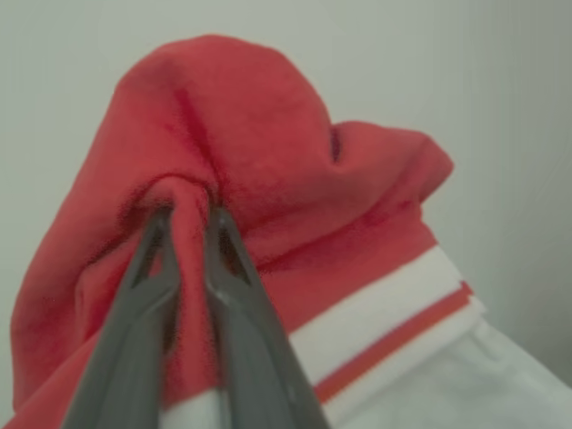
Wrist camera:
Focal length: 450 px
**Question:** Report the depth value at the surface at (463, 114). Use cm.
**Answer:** Estimated at 65.4 centimetres.

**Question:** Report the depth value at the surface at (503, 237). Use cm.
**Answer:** Estimated at 75.3 centimetres.

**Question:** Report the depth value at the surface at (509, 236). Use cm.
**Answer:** Estimated at 76.2 centimetres.

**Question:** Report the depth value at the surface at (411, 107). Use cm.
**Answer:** Estimated at 61.1 centimetres.

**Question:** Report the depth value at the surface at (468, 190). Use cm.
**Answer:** Estimated at 71.3 centimetres.

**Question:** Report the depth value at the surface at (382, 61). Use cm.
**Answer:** Estimated at 57.4 centimetres.

